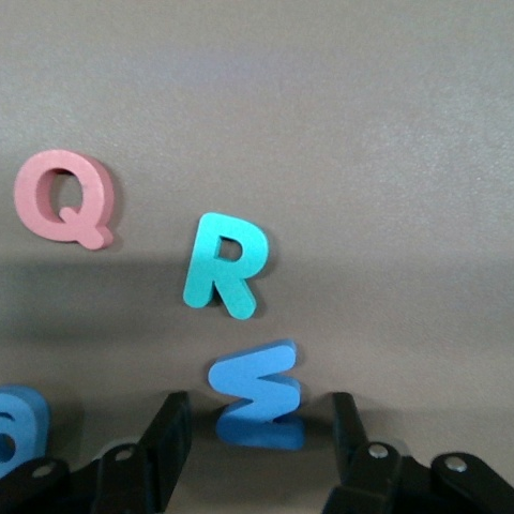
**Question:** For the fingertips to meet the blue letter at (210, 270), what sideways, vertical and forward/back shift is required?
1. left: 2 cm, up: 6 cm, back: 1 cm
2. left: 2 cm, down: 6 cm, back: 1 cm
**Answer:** 1.

